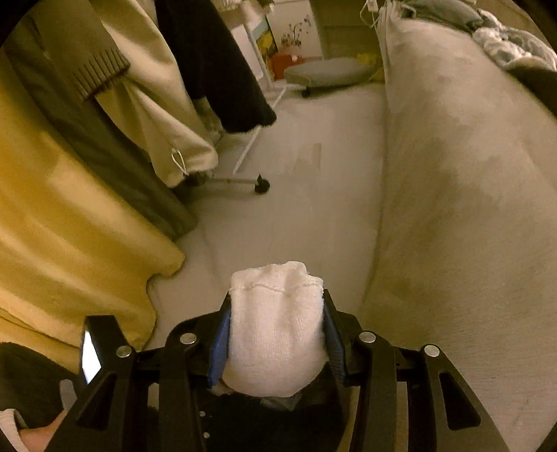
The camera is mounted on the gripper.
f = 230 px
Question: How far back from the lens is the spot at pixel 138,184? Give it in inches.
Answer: 19.7 inches.

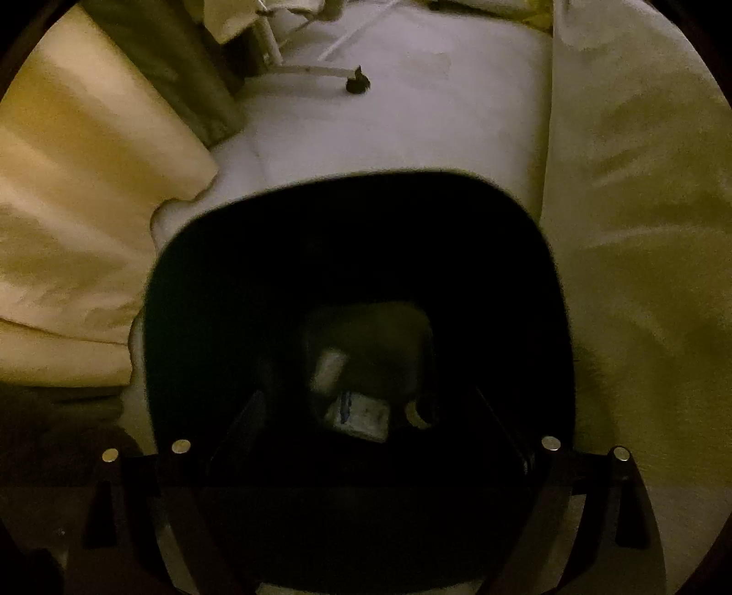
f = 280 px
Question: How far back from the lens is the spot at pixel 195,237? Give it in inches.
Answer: 5.1 inches.

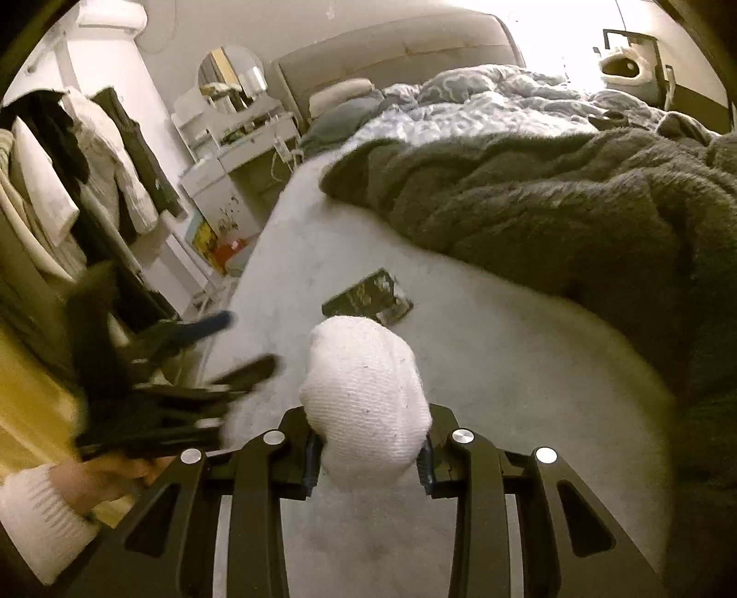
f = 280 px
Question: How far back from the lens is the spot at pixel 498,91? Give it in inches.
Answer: 36.6 inches.

